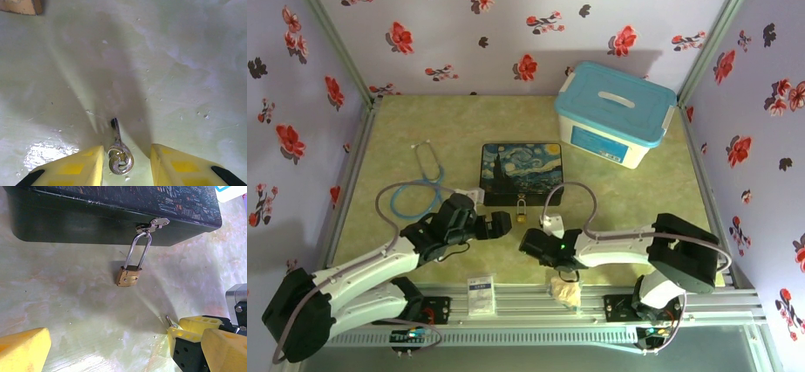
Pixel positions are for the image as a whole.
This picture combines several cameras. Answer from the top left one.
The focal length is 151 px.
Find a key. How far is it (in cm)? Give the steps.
Position in the image: (119, 149)
Edge pixels: (116, 119), (122, 174)
Size in pixels = √((122 - 116)² + (174 - 119)²) = 55 px
True size ≈ 3.4 cm
Depth = focal length × true size / size in pixels = 151 × 3.4 / 55 = 9.3 cm
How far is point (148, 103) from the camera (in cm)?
9.7
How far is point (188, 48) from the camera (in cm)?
9.8
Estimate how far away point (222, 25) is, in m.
0.098
